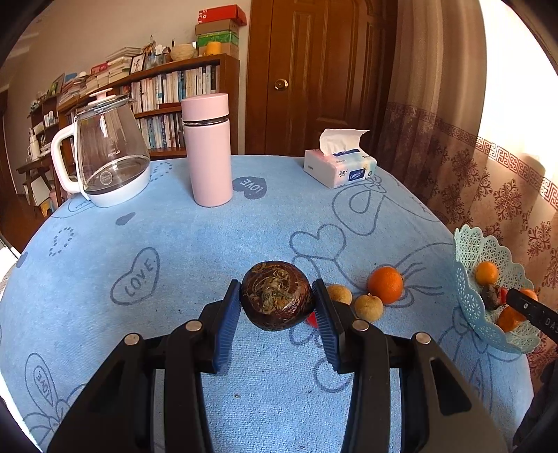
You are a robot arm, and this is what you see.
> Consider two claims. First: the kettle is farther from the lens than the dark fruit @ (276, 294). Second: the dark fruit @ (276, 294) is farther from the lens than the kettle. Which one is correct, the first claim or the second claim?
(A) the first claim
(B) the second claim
A
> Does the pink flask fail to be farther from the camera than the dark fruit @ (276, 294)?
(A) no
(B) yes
A
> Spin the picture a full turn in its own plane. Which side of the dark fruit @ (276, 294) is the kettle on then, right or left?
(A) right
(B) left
B
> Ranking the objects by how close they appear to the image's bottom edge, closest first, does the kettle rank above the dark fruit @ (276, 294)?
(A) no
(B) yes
A
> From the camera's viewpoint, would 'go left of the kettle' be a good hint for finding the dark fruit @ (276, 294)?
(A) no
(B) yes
A
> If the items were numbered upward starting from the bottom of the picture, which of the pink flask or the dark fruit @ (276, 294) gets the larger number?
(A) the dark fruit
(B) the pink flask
B
